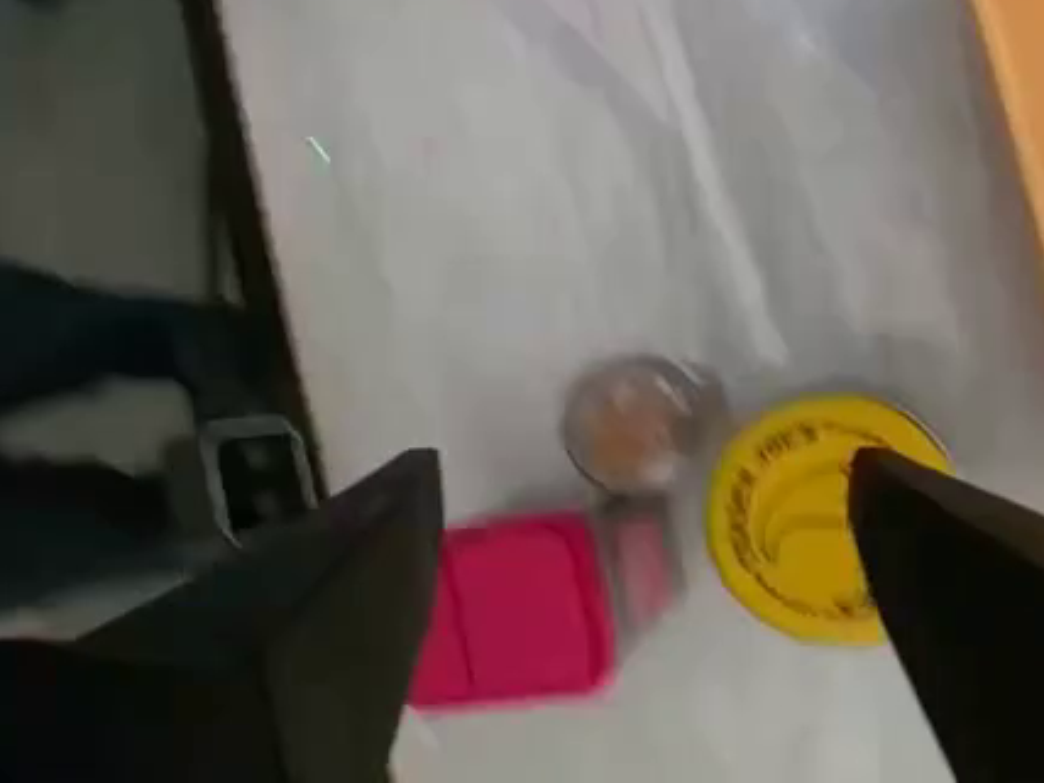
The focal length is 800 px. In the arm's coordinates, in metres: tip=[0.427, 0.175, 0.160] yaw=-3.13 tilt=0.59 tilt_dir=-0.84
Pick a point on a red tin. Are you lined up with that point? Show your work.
Red tin: pixel (512, 608)
Going straight down, the gripper lands at: (738, 455)
Gap right in the image: about -0.064 m
Gap up in the image: about -0.041 m
Image right, in the arm's axes = (cos(yaw), sin(yaw)) = (cos(-3.13), sin(-3.13)) = (-1.000, -0.012)
Image up, in the arm's axes = (-sin(yaw), cos(yaw)) = (0.012, -1.000)
Move = gap right * image right + gap up * image up = -0.064 * (-1.000, -0.012) + (-0.041) * (0.012, -1.000) = (0.064, 0.042) m
Goal = tip + move = (0.427, 0.175) + (0.064, 0.042) = (0.491, 0.217) m
Distance to move = sqrt(0.064^2 + 0.042^2) = 0.077 m
Lined up (within 0.02 m)? 0.077 >= 0.02, so no
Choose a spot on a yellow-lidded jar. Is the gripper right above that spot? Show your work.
Yellow-lidded jar: pixel (805, 517)
Going straight down, the gripper lands at: (738, 455)
Gap right in the image: about 0.012 m
Gap up in the image: about -0.011 m
Image right, in the arm's axes = (cos(yaw), sin(yaw)) = (cos(-3.13), sin(-3.13)) = (-1.000, -0.012)
Image up, in the arm's axes = (-sin(yaw), cos(yaw)) = (0.012, -1.000)
Move = gap right * image right + gap up * image up = 0.012 * (-1.000, -0.012) + (-0.011) * (0.012, -1.000) = (-0.012, 0.011) m
Goal = tip + move = (0.427, 0.175) + (-0.012, 0.011) = (0.415, 0.186) m
Distance to move = sqrt((-0.012)^2 + 0.011^2) = 0.016 m
Lined up (within 0.02 m)? 0.016 < 0.02, so yes
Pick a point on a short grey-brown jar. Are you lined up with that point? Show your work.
Short grey-brown jar: pixel (634, 422)
Going straight down, the gripper lands at: (738, 455)
Gap right in the image: about -0.040 m
Gap up in the image: about 0.005 m
Image right, in the arm's axes = (cos(yaw), sin(yaw)) = (cos(-3.13), sin(-3.13)) = (-1.000, -0.012)
Image up, in the arm's axes = (-sin(yaw), cos(yaw)) = (0.012, -1.000)
Move = gap right * image right + gap up * image up = -0.040 * (-1.000, -0.012) + 0.005 * (0.012, -1.000) = (0.040, -0.005) m
Goal = tip + move = (0.427, 0.175) + (0.040, -0.005) = (0.467, 0.170) m
Distance to move = sqrt(0.040^2 + (-0.005)^2) = 0.040 m
Lined up (within 0.02 m)? 0.040 >= 0.02, so no
